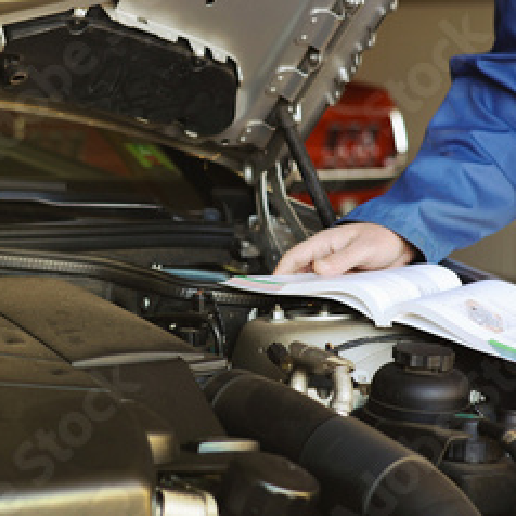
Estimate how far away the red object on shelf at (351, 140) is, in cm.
284.4
